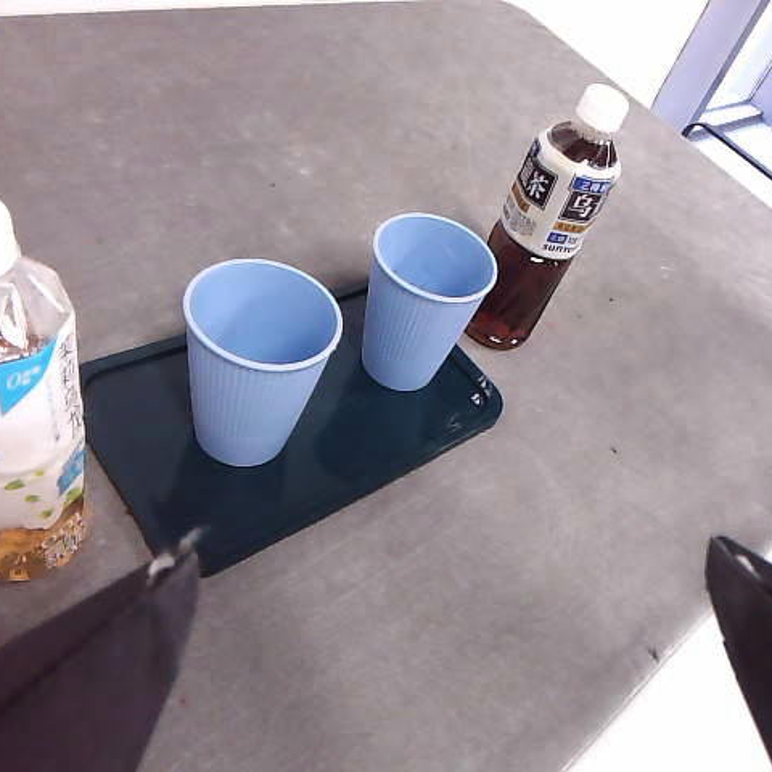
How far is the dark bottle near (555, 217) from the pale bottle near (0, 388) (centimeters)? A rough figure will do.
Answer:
Roughly 36 centimetres
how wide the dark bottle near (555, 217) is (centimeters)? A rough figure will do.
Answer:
Roughly 6 centimetres
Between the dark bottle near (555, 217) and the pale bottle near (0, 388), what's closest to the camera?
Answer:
The pale bottle
